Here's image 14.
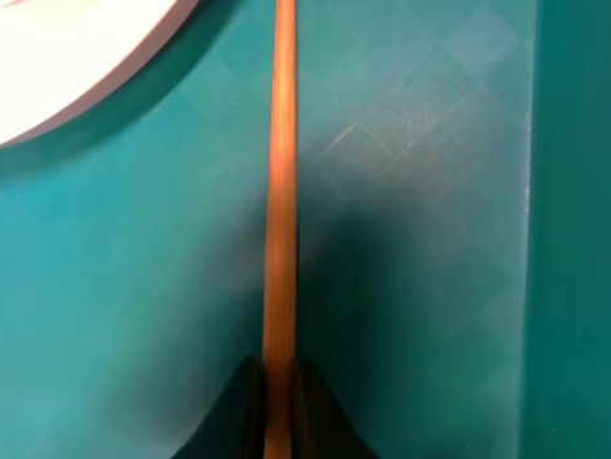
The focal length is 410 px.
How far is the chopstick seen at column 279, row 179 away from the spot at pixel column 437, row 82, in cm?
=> 4.3 cm
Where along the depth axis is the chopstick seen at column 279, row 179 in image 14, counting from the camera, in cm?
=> 9.9 cm
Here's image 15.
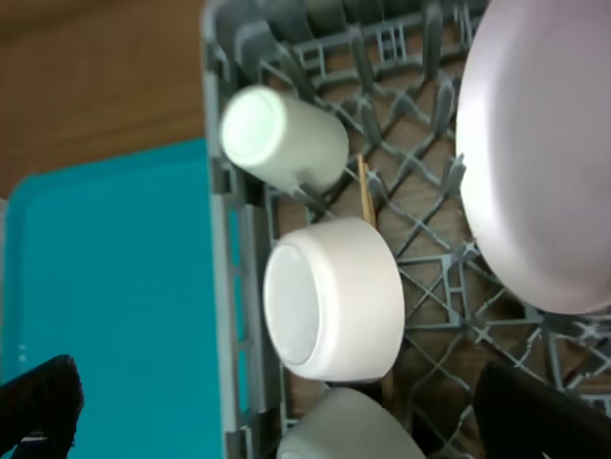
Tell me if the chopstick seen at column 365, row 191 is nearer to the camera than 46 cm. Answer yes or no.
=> yes
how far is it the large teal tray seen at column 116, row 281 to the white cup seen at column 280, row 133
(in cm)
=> 26.2 cm
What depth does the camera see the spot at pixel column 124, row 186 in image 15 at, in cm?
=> 43.8 cm
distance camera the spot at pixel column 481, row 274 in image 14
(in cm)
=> 9.7 cm
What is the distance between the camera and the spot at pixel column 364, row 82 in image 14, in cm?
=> 9.9 cm
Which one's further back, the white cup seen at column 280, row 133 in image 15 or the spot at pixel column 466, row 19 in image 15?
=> the spot at pixel column 466, row 19 in image 15
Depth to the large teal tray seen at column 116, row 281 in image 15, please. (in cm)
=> 42.3 cm
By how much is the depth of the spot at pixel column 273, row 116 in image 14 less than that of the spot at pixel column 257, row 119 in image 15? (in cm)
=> 18.5 cm
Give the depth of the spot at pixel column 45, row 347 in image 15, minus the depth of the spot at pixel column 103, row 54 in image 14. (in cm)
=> 34.9 cm
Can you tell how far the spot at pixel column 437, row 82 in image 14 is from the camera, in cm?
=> 9.7 cm
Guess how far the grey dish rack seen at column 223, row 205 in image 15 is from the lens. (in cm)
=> 29.5 cm
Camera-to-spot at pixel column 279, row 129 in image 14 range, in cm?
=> 9.9 cm
